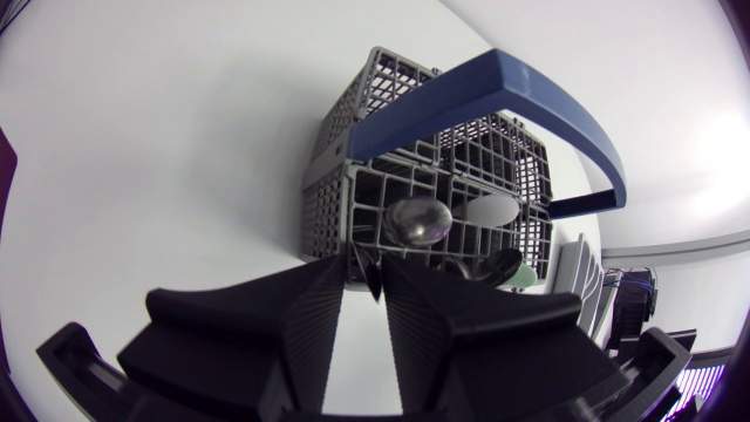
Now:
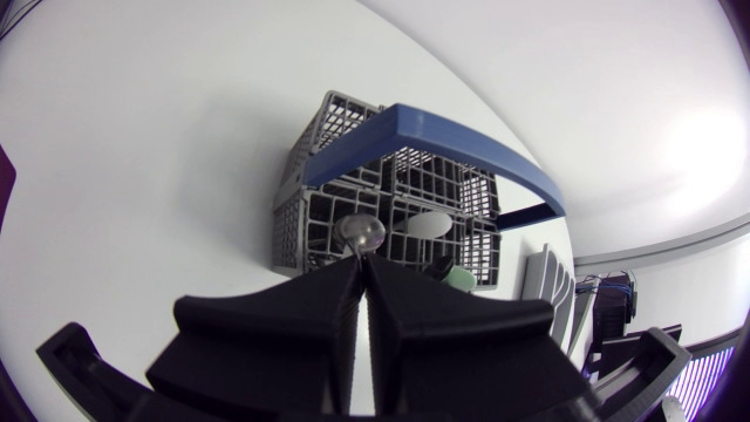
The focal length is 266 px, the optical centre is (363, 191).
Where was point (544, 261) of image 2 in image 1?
[578, 253]
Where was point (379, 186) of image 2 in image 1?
[436, 163]
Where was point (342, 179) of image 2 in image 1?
[396, 153]
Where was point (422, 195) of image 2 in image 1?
[481, 175]
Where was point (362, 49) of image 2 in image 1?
[397, 17]
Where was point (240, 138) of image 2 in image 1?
[265, 108]
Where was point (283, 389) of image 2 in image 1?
on the gripper
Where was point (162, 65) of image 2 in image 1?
[175, 32]
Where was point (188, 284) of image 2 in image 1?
[202, 276]
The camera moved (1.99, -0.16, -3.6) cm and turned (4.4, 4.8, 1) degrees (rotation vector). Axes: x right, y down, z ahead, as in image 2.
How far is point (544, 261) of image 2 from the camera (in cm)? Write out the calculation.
Same point in image 1: (578, 253)
Lens distortion: too large to triangulate
Estimated depth: about 46.0 cm
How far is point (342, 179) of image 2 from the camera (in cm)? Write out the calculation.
Same point in image 1: (396, 153)
Lens distortion: small
With the camera's turn undone = (396, 153) rotated by (-4.4, -4.8, -1) degrees = (373, 173)
Shift in x = 373 - 342 = 31 px
Pixels from centre = 373 - 363 = 10 px
Depth = (focal length * move right - pixels from centre * move ahead) / shift = (266 * 1.99 - 10 * (-3.6)) / 31 = (529.34 - (-36)) / 31 = 565.34 / 31 = 18.2 cm
